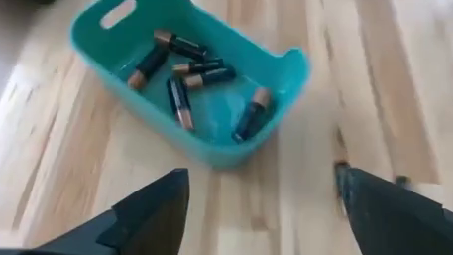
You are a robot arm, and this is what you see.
Compared with the jaws, is the teal tray seen at [231, 52] on the left or the right? Left.
What's the approach distance from the fingertips to the teal tray seen at [231, 52]? No need to be exact. 18cm.
